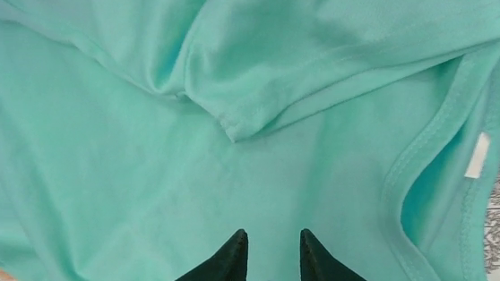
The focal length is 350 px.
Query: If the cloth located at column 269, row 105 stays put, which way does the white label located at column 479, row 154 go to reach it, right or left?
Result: Left.
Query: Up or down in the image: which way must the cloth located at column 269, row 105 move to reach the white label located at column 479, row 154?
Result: Down.
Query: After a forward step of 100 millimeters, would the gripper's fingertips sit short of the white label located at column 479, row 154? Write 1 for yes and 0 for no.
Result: 0
